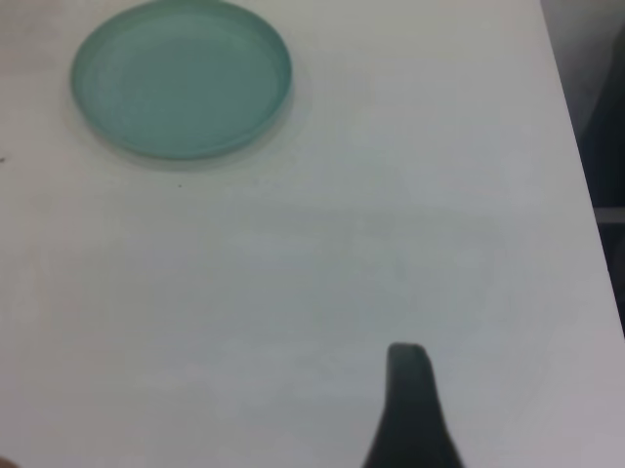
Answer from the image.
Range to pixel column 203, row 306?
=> approx. 0.460 metres
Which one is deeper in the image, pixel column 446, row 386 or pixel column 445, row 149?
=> pixel column 445, row 149
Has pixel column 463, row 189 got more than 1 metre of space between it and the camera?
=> no
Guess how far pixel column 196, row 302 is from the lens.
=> approx. 0.462 metres
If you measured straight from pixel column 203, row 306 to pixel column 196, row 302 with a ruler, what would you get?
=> approx. 0.007 metres
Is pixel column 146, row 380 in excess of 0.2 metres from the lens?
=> yes
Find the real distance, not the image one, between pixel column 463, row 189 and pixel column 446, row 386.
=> approx. 0.180 metres
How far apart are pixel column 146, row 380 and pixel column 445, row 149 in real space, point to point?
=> approx. 0.327 metres
